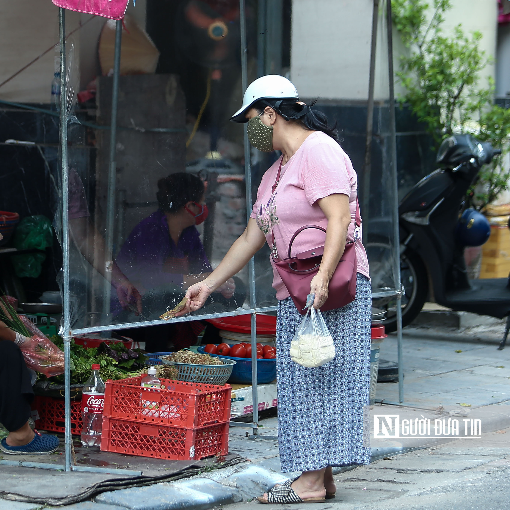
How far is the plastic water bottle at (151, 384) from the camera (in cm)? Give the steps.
Endpoints: (151, 366), (150, 416)
Actual span ≈ 25.9 cm
Apparent span = √((151 - 150)² + (416 - 366)²) = 50 px
Focal length ≈ 1780 px
Distance = focal length × actual span / apparent span = 1780 × 25.9 / 50 = 922.0 cm
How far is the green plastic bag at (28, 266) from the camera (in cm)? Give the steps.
Endpoints: (10, 258), (45, 258)
Actual span ≈ 27.5 cm
Apparent span = 45 - 10 = 35 px
Distance = focal length × actual span / apparent span = 1780 × 27.5 / 35 = 1398.6 cm
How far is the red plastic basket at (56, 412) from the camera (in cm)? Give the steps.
Endpoints: (31, 414), (81, 414)
Actual span ≈ 28.2 cm
Apparent span = 81 - 31 = 50 px
Distance = focal length × actual span / apparent span = 1780 × 28.2 / 50 = 1003.9 cm
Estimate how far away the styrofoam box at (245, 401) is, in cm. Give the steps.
Endpoints: (230, 404), (277, 391)
Actual span ≈ 30.0 cm
Apparent span = √((277 - 230)² + (404 - 391)²) = 49 px
Distance = focal length × actual span / apparent span = 1780 × 30.0 / 49 = 1089.8 cm
